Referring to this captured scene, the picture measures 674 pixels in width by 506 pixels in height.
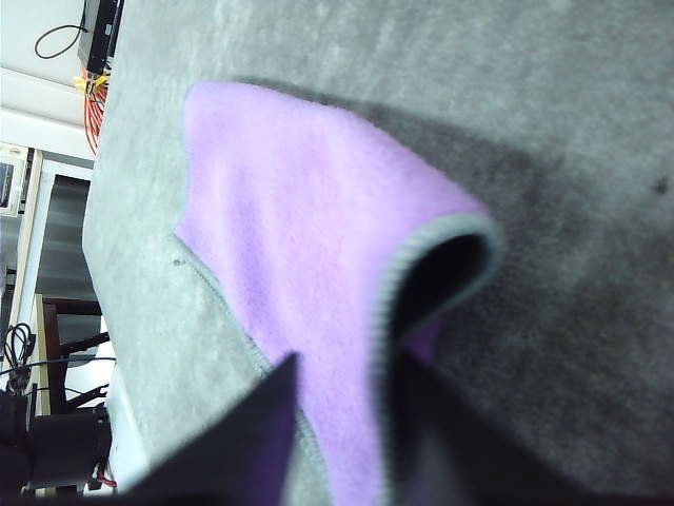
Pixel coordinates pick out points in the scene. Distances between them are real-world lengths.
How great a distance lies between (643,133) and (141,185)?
16.87 inches

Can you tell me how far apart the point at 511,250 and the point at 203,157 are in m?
0.193

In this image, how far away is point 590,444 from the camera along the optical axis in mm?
100

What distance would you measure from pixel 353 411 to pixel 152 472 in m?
0.075

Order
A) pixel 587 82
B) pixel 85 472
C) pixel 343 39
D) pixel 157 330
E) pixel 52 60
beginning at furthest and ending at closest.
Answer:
pixel 52 60, pixel 85 472, pixel 157 330, pixel 343 39, pixel 587 82

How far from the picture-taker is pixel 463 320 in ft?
0.424

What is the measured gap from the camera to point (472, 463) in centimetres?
7.3

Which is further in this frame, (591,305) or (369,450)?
(369,450)

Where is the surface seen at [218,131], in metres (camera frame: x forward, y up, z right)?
(0.246, 0.062, -0.066)

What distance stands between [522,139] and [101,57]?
156.7 cm

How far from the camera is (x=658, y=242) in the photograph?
94 mm

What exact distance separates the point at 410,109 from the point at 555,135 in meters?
0.055

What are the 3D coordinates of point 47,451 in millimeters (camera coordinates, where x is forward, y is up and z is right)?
(392, -165, -245)

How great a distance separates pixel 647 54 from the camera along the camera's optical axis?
99 millimetres

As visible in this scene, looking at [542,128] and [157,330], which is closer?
[542,128]

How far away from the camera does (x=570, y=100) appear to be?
112 millimetres

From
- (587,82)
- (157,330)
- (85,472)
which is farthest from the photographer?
(85,472)

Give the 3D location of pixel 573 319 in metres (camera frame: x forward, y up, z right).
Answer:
(0.106, -0.015, 0.050)

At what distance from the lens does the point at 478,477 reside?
0.230ft

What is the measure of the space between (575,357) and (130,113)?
1.768 feet

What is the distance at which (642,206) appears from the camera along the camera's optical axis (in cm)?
9.7

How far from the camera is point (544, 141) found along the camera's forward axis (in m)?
0.116

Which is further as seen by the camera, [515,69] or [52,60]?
[52,60]
